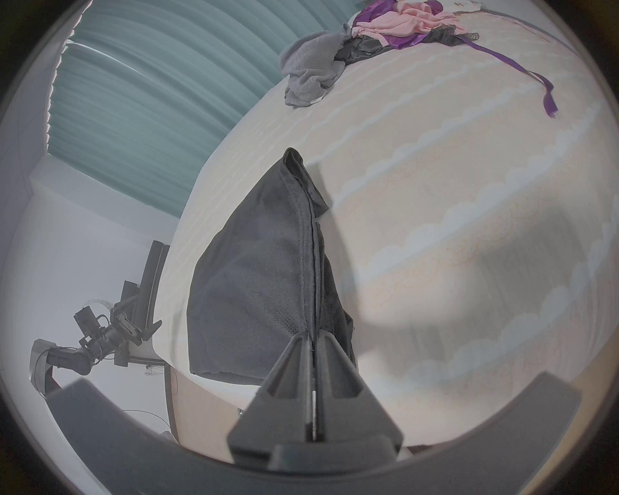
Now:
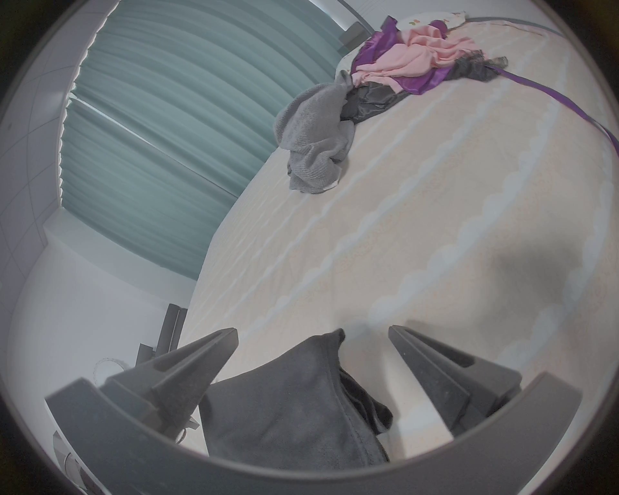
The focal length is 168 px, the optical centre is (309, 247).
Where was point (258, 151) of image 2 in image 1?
[257, 89]
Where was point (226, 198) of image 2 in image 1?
[220, 132]
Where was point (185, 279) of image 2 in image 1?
[170, 217]
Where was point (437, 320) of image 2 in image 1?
[360, 141]
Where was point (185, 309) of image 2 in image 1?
[168, 246]
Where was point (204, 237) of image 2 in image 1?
[193, 173]
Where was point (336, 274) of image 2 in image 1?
[308, 140]
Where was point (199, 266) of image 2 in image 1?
[186, 204]
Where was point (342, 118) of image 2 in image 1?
[336, 58]
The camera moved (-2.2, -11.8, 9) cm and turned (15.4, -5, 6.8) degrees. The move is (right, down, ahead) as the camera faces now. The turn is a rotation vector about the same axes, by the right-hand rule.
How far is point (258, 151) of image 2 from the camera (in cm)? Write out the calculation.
Match in image 1: (257, 89)
Lens distortion: too large to triangulate
Estimated depth ≈ 128.5 cm
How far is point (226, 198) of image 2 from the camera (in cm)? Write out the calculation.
Match in image 1: (220, 132)
Lens distortion: too large to triangulate
Estimated depth ≈ 153.5 cm
